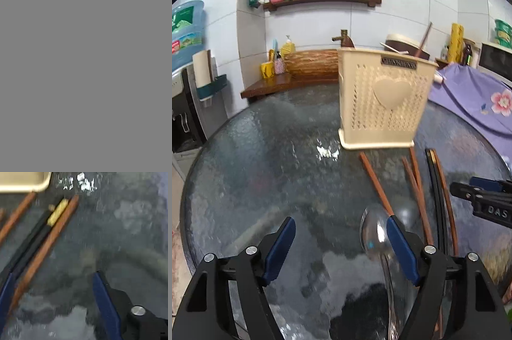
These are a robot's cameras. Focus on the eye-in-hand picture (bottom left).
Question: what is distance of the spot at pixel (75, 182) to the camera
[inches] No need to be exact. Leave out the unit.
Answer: 8

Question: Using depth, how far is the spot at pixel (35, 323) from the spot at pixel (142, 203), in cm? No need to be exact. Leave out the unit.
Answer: 16

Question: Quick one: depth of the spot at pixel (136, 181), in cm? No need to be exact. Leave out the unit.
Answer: 21

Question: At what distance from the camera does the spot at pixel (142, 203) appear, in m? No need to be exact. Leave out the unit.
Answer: 0.20

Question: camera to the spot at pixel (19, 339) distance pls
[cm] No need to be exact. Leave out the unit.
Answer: 12

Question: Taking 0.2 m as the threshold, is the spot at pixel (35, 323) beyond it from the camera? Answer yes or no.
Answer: no

